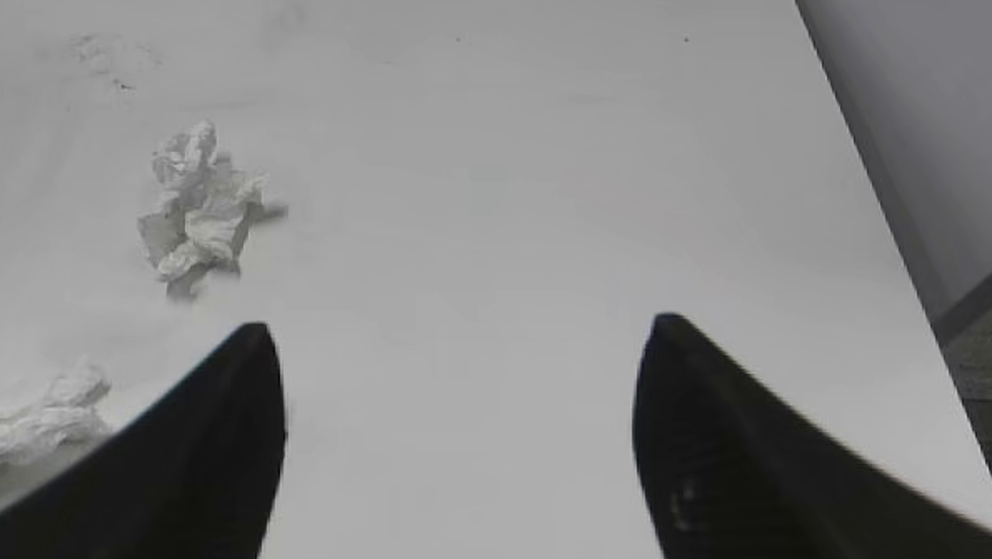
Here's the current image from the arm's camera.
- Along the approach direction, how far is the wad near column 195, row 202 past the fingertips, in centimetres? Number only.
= 23.8
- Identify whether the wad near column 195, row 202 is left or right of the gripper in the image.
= left
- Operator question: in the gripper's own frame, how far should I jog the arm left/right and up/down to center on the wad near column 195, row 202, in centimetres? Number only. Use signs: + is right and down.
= (-11.6, 7.3)
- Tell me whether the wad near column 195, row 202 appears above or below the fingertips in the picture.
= above
